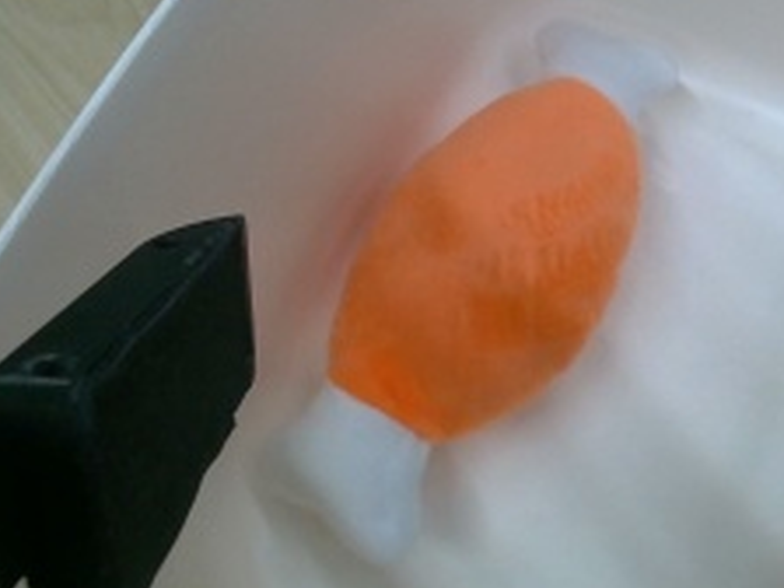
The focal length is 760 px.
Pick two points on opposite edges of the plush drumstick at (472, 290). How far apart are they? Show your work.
Physical span ~ 18.5 cm
Opposite edges: (323, 514), (634, 48)
Span in the image = sqrt((634 - 323)**2 + (514 - 48)**2) = 560 px
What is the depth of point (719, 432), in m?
0.247
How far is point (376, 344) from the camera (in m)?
0.210
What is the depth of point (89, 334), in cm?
6.6
